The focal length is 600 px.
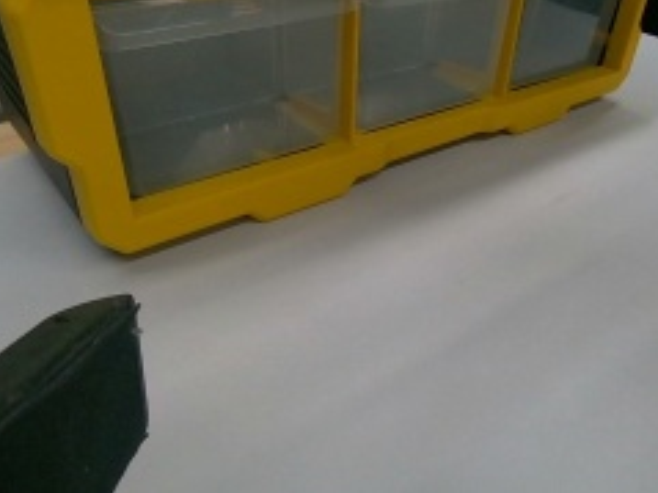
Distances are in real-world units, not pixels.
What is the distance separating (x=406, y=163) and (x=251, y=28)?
0.128 m

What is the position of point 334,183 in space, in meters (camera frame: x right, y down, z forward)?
(0.003, -0.032, 0.310)

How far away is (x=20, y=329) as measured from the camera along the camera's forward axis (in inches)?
9.12

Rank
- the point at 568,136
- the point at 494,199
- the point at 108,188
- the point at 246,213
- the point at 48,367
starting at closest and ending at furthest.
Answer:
the point at 48,367 → the point at 108,188 → the point at 246,213 → the point at 494,199 → the point at 568,136

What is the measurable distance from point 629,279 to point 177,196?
206mm

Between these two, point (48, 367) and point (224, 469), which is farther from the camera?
point (224, 469)

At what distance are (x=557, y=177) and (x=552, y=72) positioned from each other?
10.1cm

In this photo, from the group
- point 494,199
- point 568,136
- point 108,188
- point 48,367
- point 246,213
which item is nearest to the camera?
point 48,367

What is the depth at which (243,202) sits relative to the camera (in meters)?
0.281

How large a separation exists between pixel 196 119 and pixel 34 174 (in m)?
0.119

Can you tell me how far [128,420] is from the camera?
0.088m

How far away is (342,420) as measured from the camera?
19.8 cm

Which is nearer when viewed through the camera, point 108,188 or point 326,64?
point 108,188

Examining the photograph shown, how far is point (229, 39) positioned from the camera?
10.10 inches

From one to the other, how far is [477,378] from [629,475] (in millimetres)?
58

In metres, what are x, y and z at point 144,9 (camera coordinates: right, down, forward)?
(-0.065, -0.084, 0.220)

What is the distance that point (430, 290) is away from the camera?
0.838ft

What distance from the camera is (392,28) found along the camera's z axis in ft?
1.005

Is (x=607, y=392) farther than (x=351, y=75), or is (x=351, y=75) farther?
(x=351, y=75)

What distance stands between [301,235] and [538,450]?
147 millimetres

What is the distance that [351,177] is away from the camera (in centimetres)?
31.6

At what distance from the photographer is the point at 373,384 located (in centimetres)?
21.2

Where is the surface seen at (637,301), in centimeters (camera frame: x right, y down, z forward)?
(13.5, 2.4, 25.2)
